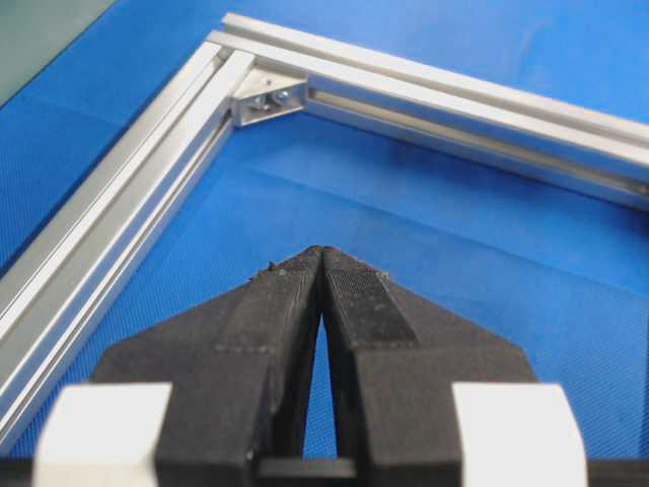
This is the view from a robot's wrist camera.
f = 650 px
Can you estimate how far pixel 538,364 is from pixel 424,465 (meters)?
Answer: Roughly 0.210 metres.
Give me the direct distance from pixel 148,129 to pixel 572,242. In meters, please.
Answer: Roughly 0.208 metres.
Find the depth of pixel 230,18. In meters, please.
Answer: Roughly 0.366 metres.
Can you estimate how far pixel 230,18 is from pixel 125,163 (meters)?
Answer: Roughly 0.119 metres.
